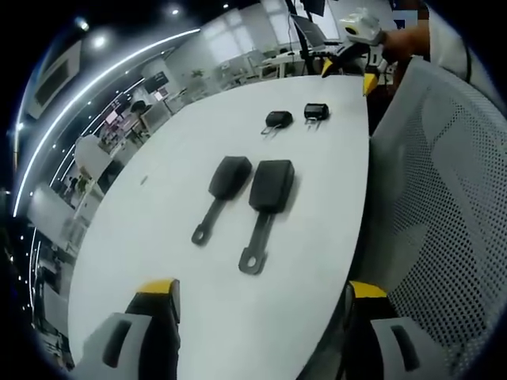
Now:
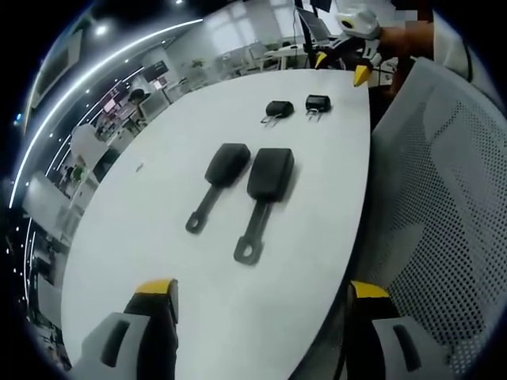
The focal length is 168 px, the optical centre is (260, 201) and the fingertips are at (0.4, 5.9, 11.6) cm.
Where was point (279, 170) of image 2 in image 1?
[279, 182]
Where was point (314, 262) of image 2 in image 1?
[316, 271]
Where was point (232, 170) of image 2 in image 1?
[234, 183]
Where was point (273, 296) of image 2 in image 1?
[277, 304]
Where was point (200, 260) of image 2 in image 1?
[206, 271]
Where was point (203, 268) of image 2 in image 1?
[209, 278]
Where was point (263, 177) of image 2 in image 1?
[264, 190]
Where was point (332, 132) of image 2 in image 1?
[330, 141]
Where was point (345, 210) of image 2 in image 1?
[346, 219]
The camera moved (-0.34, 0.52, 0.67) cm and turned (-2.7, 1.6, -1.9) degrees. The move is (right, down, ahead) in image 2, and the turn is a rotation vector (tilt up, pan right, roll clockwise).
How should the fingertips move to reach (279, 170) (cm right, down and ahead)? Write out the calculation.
Match in image 1: (279, 182)
Lens distortion: small
With the camera's turn undone = (279, 182) rotated by (2.7, -1.6, 1.9) degrees = (275, 175)
Disparity in y = 175 - 170 = 5 px, too small to triangulate
Estimated depth: about 20.9 cm
Right of the camera = (x - centre x) * depth / focal length = (279 - 260) * 20.9 / 168 = 2.4 cm
Down from the camera = (y - centre y) * depth / focal length = (170 - 201) * 20.9 / 168 = -3.9 cm
Offset = (right, down, depth) - fingertips = (2.4, -3.9, 20.9) - (0.4, 5.9, 11.6) = (2.0, -9.8, 9.3) cm
Between the fingers? no
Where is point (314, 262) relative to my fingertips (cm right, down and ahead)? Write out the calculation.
Match in image 1: (316, 271)
Lens distortion: small
With the camera's turn undone = (316, 271) rotated by (2.7, -1.6, 1.9) degrees = (308, 263)
Disparity in x = 308 - 314 = -6 px, too small to triangulate
Estimated depth: about 15.6 cm
Right of the camera: about 5.5 cm
Down from the camera: about 6.1 cm
Offset = (right, down, depth) - fingertips = (5.5, 6.1, 15.6) - (0.4, 5.9, 11.6) = (5.1, 0.2, 4.0) cm
Between the fingers? no
